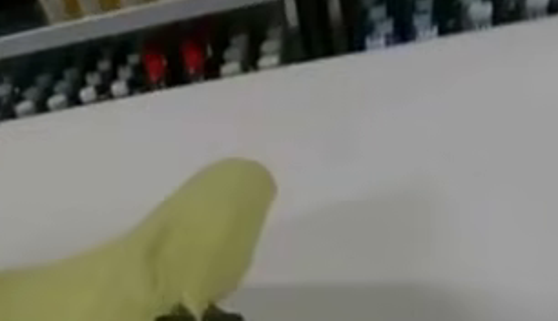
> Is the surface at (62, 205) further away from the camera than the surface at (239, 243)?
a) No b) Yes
b
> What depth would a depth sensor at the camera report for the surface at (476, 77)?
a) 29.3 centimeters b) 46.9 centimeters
b
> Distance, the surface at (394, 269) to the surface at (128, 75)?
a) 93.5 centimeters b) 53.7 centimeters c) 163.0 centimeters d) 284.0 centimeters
a
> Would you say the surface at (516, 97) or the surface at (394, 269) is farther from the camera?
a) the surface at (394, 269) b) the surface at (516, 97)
b
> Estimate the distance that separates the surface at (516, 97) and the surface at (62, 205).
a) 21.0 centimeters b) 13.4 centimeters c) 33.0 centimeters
c
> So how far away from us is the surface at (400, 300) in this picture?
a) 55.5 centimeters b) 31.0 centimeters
b
